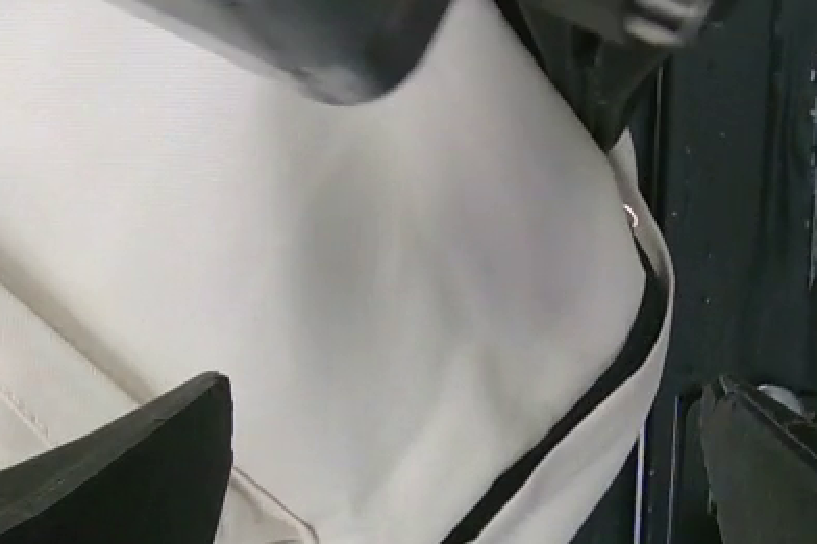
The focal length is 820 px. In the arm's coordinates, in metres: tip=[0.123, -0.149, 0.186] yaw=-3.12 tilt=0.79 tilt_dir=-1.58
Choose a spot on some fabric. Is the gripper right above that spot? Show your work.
Fabric: at (88, 215)
Spot straight below the gripper: (473, 332)
Gap right in the picture ~ -0.114 m
Gap up in the picture ~ 0.033 m
Picture right, in the arm's axes = (cos(yaw), sin(yaw)) = (cos(-3.12), sin(-3.12)) = (-1.000, -0.022)
Picture up, in the arm's axes = (-sin(yaw), cos(yaw)) = (0.022, -1.000)
Move = gap right * picture right + gap up * picture up = -0.114 * (-1.000, -0.022) + 0.033 * (0.022, -1.000) = (0.115, -0.030) m
Goal = tip + move = (0.123, -0.149) + (0.115, -0.030) = (0.238, -0.179) m
Length of the move = sqrt(0.115**2 + (-0.030)**2) = 0.119 m
Lined up (within 0.02 m)? 0.119 >= 0.02, so no
